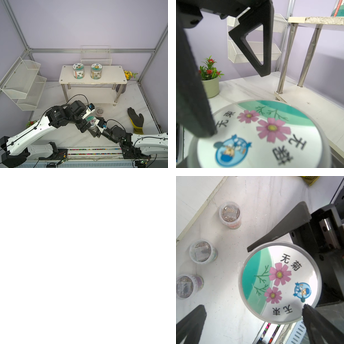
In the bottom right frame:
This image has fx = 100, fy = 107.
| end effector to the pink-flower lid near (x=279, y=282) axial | 16 millimeters |
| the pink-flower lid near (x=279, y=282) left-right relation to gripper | right |
